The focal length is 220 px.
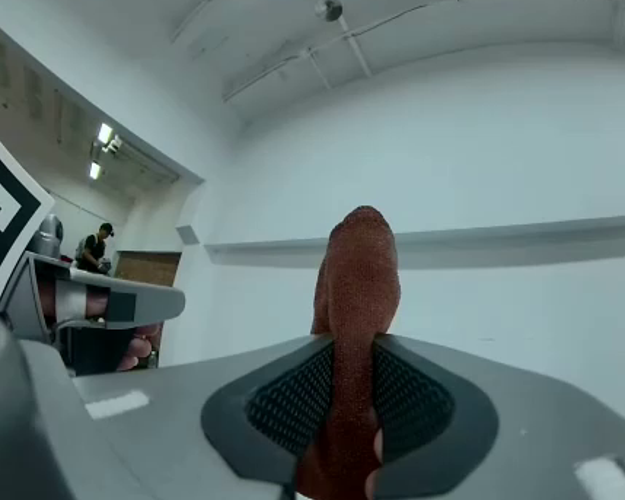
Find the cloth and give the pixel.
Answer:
(354, 298)

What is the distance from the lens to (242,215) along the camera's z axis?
1.804 m

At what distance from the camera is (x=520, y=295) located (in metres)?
0.698

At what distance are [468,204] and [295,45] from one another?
203.8 cm

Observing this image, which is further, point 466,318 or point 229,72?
point 229,72

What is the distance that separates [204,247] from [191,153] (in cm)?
89.8

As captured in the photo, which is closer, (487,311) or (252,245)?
(487,311)

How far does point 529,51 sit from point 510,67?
31.0 centimetres

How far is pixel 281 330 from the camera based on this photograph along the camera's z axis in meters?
1.406

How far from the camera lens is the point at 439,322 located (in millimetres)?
895

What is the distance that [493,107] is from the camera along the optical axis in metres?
0.830

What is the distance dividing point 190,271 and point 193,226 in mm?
400

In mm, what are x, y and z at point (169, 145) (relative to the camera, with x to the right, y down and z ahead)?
(-1338, -903, 1777)

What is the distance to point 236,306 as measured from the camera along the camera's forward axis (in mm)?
1724

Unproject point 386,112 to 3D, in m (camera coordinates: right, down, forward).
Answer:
(0.475, -0.936, 1.266)

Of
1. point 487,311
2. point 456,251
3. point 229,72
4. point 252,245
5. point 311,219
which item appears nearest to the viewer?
point 487,311

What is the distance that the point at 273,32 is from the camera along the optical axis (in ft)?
4.830

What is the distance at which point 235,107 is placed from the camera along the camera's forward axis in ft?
7.315
